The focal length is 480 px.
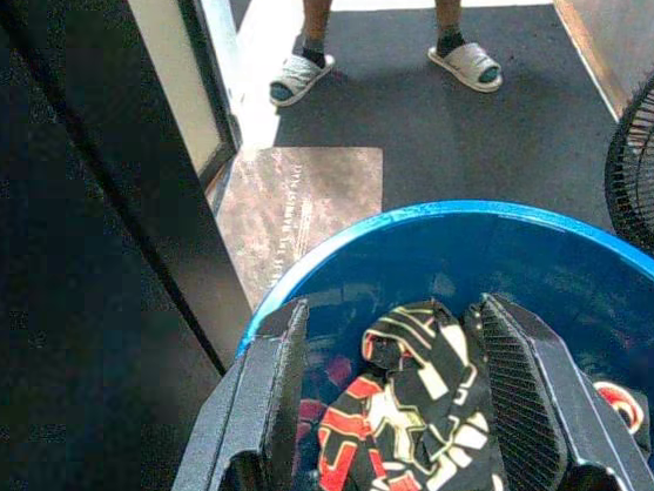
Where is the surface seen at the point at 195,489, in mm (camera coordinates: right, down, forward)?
(-18, 34, 65)

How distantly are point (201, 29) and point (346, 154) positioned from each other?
42.3 centimetres

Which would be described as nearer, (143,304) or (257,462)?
(257,462)

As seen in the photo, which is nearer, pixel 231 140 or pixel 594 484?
pixel 594 484

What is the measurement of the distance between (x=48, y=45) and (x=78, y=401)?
0.180 meters

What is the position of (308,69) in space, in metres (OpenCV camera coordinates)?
(-0.053, -0.487, 1.351)

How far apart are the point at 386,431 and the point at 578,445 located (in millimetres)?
389

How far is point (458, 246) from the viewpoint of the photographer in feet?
1.260

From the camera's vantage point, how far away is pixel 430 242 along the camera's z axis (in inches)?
14.92

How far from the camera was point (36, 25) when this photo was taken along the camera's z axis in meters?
0.218

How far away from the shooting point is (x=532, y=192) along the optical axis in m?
1.068

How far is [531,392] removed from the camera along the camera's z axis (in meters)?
0.078

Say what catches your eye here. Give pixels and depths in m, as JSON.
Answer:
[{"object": "garment", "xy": [418, 412], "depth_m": 0.414}]

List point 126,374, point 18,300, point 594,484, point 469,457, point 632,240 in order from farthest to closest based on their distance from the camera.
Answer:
1. point 632,240
2. point 469,457
3. point 126,374
4. point 18,300
5. point 594,484

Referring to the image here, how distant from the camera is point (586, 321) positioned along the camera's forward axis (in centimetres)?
37.8

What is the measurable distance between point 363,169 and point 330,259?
2.754ft

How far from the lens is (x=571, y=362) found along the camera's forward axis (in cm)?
7.7

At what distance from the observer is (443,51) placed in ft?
4.489
